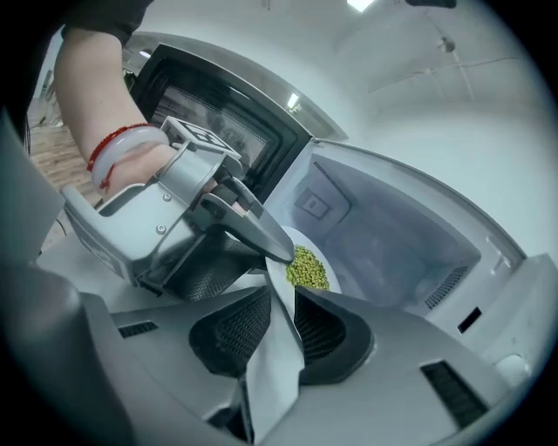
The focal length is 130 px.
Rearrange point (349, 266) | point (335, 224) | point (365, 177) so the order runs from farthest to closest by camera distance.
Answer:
point (335, 224), point (349, 266), point (365, 177)

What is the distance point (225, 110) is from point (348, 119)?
2.441m

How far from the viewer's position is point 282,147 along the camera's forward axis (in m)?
0.227

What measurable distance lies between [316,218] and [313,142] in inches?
8.97

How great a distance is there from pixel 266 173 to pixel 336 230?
1.001 ft

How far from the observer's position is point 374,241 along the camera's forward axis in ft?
1.048

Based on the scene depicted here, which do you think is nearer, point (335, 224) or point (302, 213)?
point (302, 213)

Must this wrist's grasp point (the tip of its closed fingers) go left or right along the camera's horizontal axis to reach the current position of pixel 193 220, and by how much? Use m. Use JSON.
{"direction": "left", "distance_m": 0.073}

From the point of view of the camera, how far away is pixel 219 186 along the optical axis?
0.111 meters

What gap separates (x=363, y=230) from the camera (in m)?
0.354

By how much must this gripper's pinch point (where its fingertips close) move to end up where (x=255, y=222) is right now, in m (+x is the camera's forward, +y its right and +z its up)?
(0.014, -0.015, 0.053)

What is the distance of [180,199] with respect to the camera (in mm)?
94

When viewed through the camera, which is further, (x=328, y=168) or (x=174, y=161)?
(x=328, y=168)

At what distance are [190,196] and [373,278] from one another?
0.413 metres

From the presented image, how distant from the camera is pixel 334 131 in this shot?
2.024 meters

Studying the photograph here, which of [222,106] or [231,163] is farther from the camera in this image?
[222,106]

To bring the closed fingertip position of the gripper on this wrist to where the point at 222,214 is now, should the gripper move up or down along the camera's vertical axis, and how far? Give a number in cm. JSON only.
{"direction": "up", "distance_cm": 6.0}

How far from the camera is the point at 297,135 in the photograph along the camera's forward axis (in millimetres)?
218

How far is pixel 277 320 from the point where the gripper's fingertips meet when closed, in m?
0.107

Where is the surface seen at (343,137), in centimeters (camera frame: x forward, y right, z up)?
(193.0, 113.0, 148.1)

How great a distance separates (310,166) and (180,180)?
231mm

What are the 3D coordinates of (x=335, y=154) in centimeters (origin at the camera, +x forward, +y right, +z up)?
(18.9, 9.0, 10.8)

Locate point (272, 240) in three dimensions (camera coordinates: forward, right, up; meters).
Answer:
(0.130, -0.007, -0.019)

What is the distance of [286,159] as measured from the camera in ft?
0.788

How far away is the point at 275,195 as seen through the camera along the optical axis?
27.2 centimetres

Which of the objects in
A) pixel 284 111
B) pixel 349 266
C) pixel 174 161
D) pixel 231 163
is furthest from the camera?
pixel 349 266
